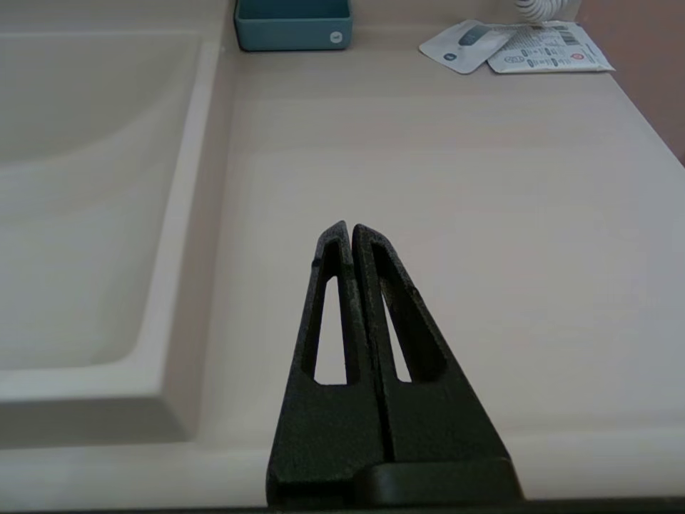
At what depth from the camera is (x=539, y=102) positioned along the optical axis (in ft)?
1.427

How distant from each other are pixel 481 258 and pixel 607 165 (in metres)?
0.158

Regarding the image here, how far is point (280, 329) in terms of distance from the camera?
0.282 m

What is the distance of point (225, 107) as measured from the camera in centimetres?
38.6

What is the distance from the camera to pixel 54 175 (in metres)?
0.426

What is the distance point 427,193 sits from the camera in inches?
14.11

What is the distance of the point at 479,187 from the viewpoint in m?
0.365

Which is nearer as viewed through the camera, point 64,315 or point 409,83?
point 64,315

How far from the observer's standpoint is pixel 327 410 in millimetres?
74

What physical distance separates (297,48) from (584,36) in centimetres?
30.7

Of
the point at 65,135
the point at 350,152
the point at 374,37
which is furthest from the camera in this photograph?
the point at 374,37

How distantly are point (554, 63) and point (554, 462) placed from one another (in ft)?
1.278

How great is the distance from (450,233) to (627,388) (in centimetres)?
14.4

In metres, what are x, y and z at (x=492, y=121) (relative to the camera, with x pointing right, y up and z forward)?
(0.134, 0.122, 0.416)

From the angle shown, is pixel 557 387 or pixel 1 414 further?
pixel 557 387

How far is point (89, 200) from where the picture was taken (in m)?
0.402

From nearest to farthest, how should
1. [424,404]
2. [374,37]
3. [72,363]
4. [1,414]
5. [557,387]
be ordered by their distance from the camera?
[424,404] < [1,414] < [557,387] < [72,363] < [374,37]

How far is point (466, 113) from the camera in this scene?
1.384 feet

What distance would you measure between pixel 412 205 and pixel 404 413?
0.288m

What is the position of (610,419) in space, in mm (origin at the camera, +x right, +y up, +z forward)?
(148, -90, 256)

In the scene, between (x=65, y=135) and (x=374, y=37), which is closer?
(x=65, y=135)

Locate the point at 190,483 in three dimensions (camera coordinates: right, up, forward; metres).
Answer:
(-0.078, -0.116, 0.227)

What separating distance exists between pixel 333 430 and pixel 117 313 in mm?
295
